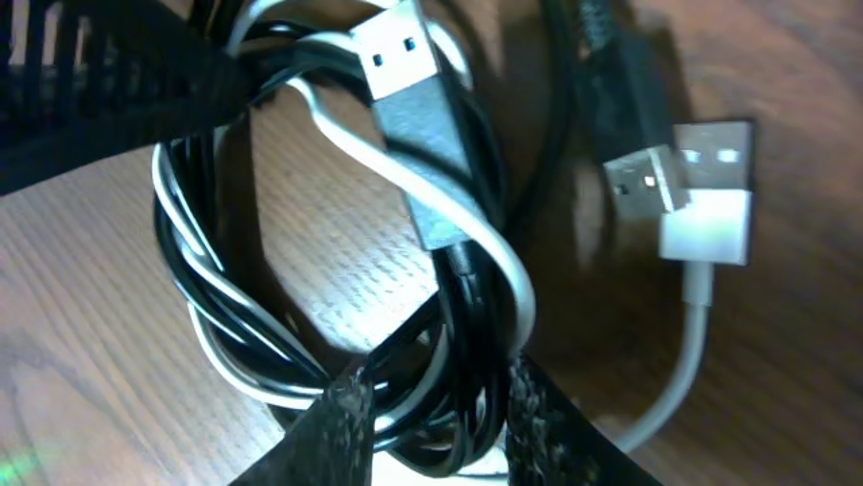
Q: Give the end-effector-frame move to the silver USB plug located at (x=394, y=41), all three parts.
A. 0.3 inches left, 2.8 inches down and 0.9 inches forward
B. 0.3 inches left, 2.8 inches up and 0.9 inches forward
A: B.
